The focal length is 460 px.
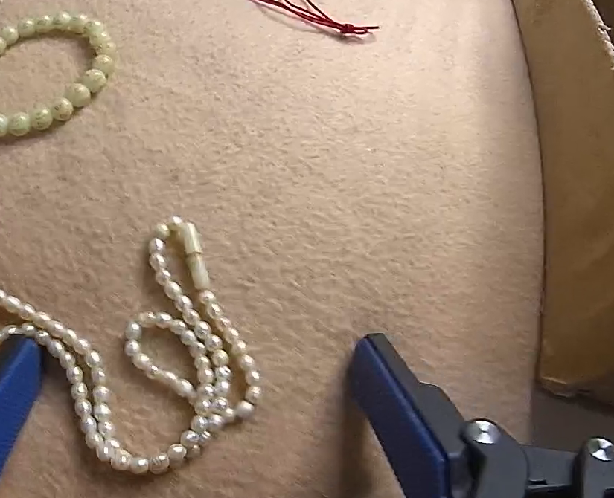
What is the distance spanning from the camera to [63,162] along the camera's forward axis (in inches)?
4.82

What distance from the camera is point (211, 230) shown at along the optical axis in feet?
0.415

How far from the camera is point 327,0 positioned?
0.187m

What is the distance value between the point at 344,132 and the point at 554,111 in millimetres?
94

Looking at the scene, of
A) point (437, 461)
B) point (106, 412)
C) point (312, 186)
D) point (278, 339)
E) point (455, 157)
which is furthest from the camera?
point (455, 157)

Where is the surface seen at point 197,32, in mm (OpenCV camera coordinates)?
(-39, -83, 158)

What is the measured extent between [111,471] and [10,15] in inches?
6.94

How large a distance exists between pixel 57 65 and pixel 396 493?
0.578 feet

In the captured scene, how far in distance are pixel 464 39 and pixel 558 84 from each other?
60mm

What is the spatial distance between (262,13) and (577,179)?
138mm

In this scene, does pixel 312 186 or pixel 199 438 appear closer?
pixel 199 438

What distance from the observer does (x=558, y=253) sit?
0.142 meters

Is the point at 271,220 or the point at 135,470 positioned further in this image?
the point at 271,220

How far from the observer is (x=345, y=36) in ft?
0.581

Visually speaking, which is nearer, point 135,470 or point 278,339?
point 135,470

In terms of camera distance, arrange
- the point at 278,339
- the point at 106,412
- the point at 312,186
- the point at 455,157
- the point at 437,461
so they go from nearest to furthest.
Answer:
the point at 437,461, the point at 106,412, the point at 278,339, the point at 312,186, the point at 455,157

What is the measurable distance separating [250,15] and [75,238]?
0.117 meters

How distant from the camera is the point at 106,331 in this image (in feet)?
0.353

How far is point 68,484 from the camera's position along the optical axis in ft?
0.294

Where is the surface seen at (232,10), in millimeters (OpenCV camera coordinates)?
(-27, -98, 169)

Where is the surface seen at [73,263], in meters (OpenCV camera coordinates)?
(-0.062, 0.005, 0.112)

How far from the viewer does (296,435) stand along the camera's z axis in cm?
11.0

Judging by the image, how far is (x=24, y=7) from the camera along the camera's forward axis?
0.475ft
